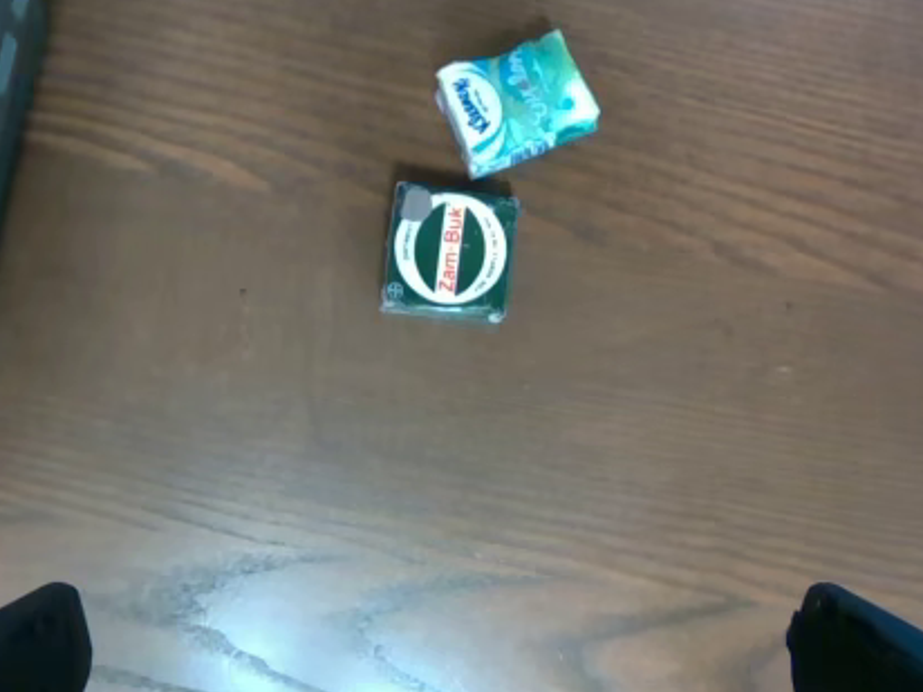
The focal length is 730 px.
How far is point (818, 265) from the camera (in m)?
0.406
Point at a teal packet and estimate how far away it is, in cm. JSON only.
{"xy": [514, 99], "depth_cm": 35.8}
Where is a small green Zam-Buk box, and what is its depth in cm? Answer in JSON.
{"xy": [455, 225], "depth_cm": 36.3}
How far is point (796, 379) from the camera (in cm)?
40.0
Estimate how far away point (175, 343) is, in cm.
37.0
